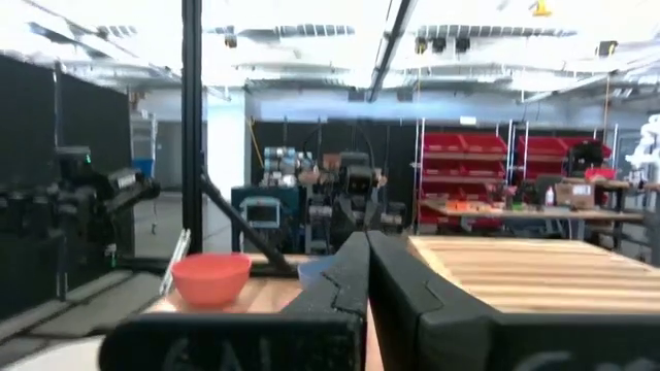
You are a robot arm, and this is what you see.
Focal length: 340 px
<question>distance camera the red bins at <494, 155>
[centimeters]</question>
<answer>Maybe 413.0cm.</answer>
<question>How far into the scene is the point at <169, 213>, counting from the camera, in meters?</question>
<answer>Around 4.677m.</answer>
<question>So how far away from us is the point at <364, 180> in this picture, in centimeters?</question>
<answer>61.6cm.</answer>
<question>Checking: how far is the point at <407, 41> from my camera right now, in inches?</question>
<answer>Somewhere near 162.1in.</answer>
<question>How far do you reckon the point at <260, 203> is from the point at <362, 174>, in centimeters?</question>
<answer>They're about 234.7cm apart.</answer>
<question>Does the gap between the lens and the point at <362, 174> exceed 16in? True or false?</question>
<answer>True.</answer>
